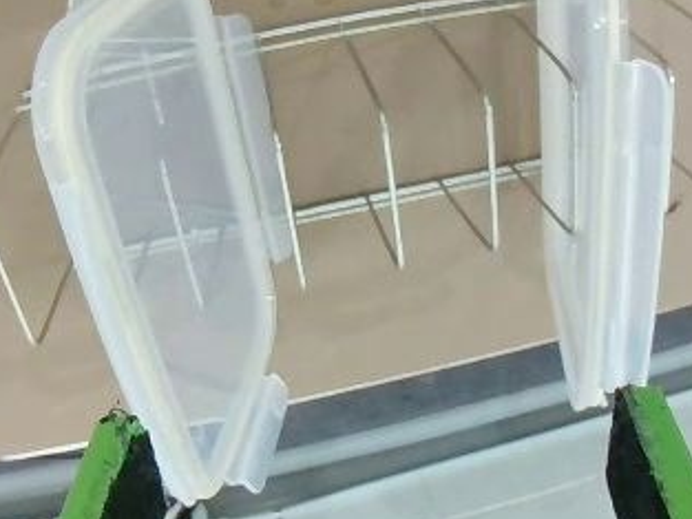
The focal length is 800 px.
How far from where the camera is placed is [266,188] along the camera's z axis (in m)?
0.389

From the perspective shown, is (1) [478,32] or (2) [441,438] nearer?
(1) [478,32]

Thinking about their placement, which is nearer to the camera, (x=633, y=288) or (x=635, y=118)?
(x=635, y=118)

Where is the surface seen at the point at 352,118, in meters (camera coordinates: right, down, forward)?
(0.003, -0.067, 0.377)

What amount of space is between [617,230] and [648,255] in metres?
0.013

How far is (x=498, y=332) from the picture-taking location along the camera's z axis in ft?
1.474

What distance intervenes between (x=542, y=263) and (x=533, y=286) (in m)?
0.015

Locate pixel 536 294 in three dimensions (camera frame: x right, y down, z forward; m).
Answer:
(0.106, 0.020, 0.439)

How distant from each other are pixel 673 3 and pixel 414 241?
18.1 centimetres

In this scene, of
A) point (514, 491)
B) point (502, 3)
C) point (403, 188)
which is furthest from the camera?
point (514, 491)

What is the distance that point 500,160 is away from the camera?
15.57 inches

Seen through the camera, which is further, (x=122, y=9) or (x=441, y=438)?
(x=441, y=438)

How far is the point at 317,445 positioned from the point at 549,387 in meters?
0.527

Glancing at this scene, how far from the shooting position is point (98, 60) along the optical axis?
22.2 cm

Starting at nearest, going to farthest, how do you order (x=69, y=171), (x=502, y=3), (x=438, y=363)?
(x=69, y=171), (x=502, y=3), (x=438, y=363)

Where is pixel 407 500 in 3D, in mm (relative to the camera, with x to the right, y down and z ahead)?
(126, 509, 1642)

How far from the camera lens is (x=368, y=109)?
0.376 m

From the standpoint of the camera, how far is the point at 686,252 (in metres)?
0.435

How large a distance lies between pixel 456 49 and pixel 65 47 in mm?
208

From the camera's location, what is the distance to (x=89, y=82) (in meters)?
0.220

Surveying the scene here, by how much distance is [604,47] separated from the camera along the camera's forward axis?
0.221 meters

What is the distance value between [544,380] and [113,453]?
5.503 feet

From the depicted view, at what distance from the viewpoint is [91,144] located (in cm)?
22.0
